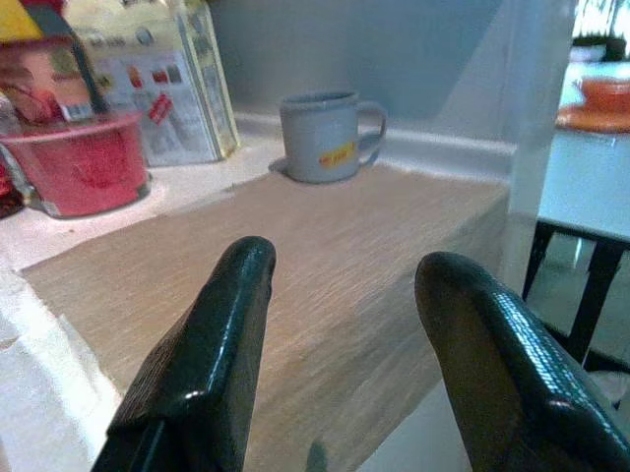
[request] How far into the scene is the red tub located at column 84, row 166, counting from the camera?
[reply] approximately 0.375 m
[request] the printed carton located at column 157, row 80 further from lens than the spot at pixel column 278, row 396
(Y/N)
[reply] Y
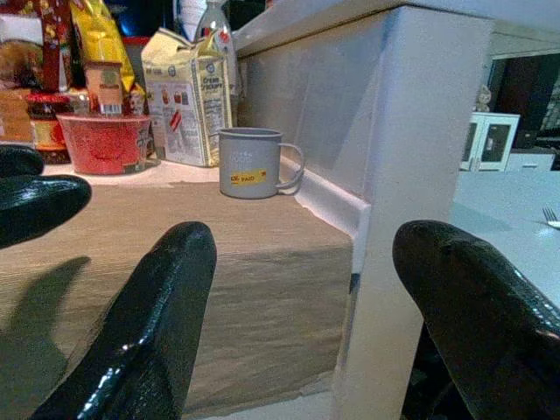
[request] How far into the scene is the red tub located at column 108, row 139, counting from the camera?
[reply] approximately 0.504 m
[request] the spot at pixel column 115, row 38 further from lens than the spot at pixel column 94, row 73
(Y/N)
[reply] Y
